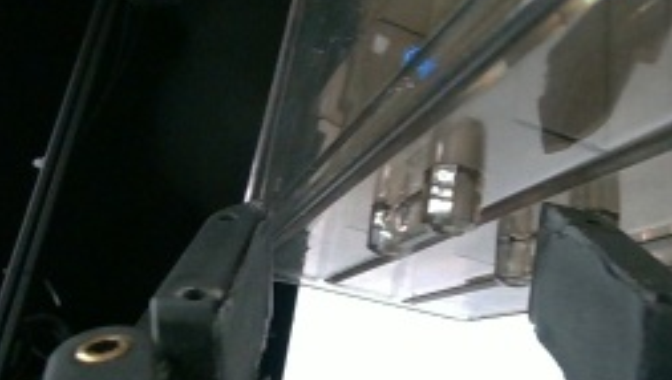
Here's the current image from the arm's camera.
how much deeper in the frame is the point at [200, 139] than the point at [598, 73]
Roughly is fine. Approx. 45 inches.
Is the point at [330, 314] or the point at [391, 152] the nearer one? The point at [391, 152].
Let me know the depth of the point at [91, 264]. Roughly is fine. Approx. 43 inches.
